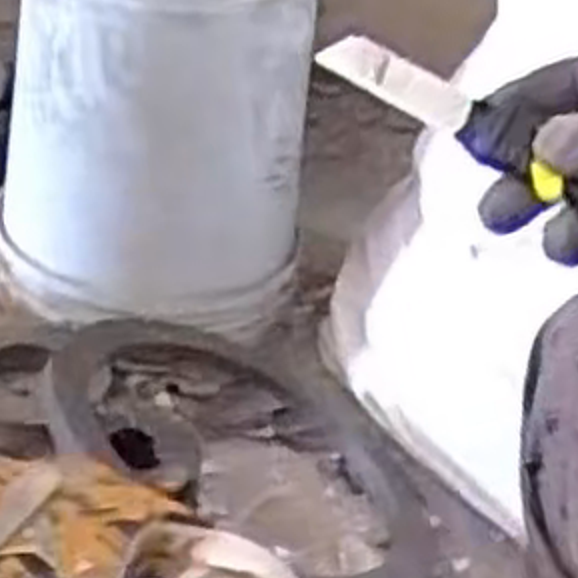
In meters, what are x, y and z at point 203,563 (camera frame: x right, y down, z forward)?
(-0.046, 0.146, 0.745)

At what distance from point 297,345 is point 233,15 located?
1.239 feet

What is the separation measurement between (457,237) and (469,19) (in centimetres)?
140.5

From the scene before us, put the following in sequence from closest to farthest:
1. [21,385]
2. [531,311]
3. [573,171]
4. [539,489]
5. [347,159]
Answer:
[573,171] → [539,489] → [531,311] → [21,385] → [347,159]

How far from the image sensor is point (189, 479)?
1077mm

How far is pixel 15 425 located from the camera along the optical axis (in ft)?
4.083

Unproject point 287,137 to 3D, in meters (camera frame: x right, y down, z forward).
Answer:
(-0.002, -0.143, 1.330)

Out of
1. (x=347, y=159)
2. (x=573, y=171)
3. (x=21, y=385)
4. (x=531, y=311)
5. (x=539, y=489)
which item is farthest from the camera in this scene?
(x=347, y=159)

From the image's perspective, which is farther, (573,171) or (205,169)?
(205,169)

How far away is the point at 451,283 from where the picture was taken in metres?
1.239

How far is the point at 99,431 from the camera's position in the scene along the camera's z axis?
1.104 m

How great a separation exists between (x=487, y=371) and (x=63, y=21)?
0.471 meters

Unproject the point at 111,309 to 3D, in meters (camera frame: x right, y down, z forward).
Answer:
(-0.166, 0.019, 1.309)

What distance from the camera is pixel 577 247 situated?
540 mm

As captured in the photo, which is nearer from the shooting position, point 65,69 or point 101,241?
point 65,69

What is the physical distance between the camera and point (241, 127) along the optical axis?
129.5 centimetres

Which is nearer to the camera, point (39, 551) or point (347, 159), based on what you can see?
point (39, 551)

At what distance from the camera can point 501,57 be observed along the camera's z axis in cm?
125.1

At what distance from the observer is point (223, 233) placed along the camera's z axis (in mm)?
1396

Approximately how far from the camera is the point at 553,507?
27.24 inches

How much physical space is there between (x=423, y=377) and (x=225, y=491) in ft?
0.681

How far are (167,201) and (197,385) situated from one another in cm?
17.8

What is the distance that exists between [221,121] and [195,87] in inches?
2.09
